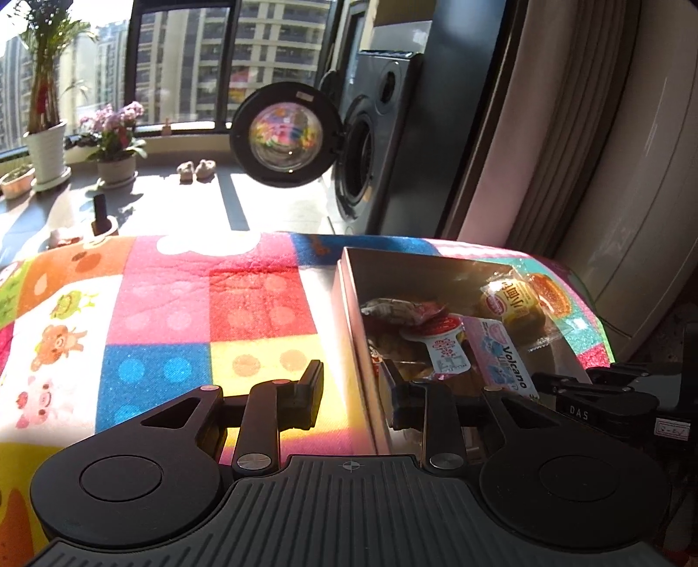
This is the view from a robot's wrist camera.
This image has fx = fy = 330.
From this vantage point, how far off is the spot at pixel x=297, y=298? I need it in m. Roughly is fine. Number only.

0.33

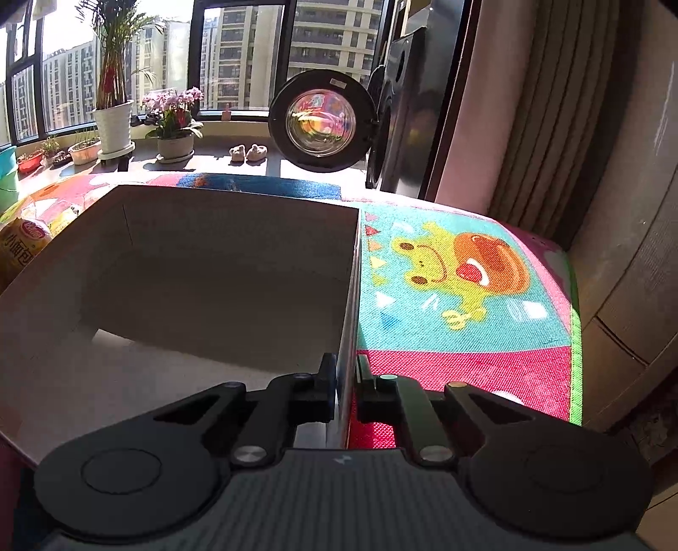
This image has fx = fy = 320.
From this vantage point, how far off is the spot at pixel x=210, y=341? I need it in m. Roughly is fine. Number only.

0.17

